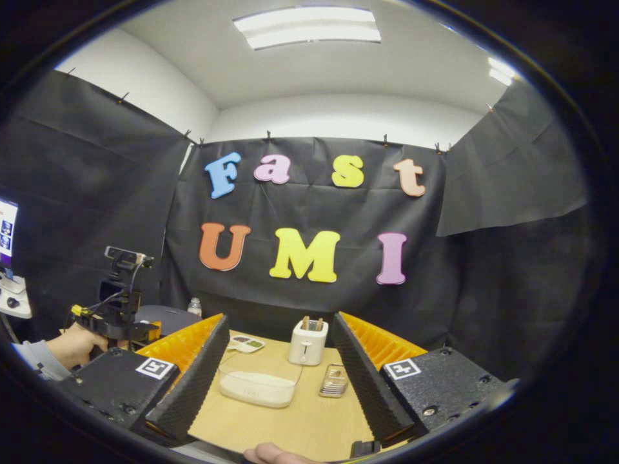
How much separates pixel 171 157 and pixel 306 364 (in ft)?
5.512

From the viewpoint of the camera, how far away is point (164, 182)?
1.158 meters

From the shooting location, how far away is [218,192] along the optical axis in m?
1.256

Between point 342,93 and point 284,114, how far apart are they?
75.3cm

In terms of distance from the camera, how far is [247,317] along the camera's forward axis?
1.025 meters

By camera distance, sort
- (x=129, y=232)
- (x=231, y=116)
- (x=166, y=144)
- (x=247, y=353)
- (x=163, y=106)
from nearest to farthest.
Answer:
1. (x=247, y=353)
2. (x=129, y=232)
3. (x=166, y=144)
4. (x=163, y=106)
5. (x=231, y=116)

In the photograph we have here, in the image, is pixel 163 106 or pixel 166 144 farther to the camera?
pixel 163 106

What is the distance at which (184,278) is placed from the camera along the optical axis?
1.100 metres

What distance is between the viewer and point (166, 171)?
1164mm

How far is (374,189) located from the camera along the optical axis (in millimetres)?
1227

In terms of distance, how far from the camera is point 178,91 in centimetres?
139.2

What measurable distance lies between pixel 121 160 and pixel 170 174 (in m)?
0.437

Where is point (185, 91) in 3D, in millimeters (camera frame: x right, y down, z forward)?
(-1310, -1855, 1488)

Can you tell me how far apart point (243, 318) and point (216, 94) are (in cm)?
277.3

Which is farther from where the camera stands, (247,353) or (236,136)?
(236,136)

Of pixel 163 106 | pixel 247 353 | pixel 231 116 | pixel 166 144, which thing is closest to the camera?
pixel 247 353

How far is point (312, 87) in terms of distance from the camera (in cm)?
183.3

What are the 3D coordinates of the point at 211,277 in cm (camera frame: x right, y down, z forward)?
(-58.1, 31.1, 110.8)

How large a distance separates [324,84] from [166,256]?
2492 millimetres

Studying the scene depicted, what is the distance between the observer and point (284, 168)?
1297 millimetres

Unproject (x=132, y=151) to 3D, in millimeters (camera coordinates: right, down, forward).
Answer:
(-1102, -608, 860)

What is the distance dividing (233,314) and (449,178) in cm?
173.5
